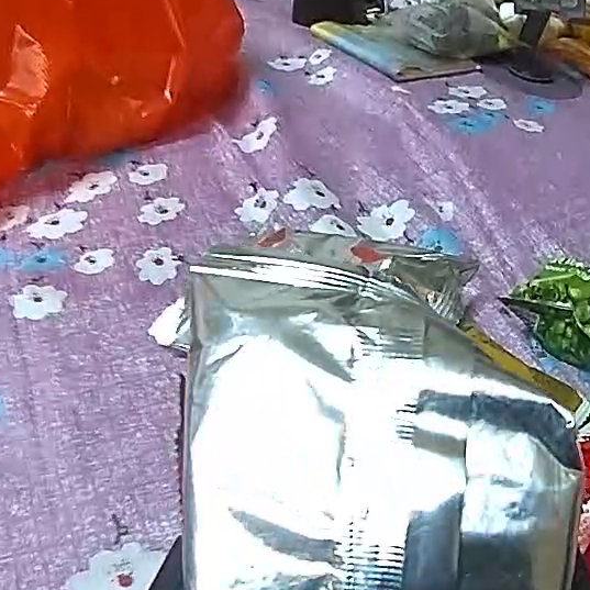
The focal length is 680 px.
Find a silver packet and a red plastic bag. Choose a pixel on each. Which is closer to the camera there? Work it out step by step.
Silver packet: at (380, 497), depth ≈ 9.3 cm
Red plastic bag: at (21, 6), depth ≈ 22.8 cm
Compare the depths: 9.3 < 22.8
Closer to the camera: silver packet
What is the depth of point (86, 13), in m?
0.255
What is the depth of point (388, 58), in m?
0.425
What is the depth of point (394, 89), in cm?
37.4
